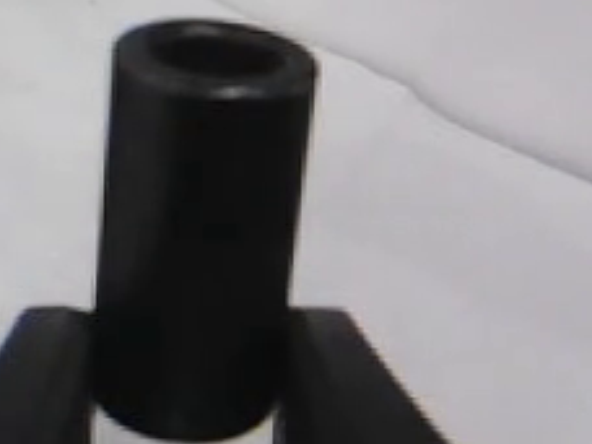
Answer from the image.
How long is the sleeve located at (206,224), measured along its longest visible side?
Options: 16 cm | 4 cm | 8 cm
4 cm
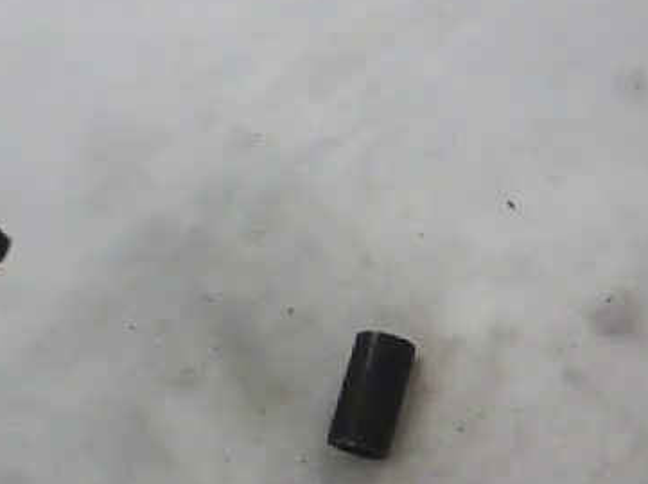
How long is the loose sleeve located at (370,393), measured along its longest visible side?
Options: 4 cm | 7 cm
4 cm
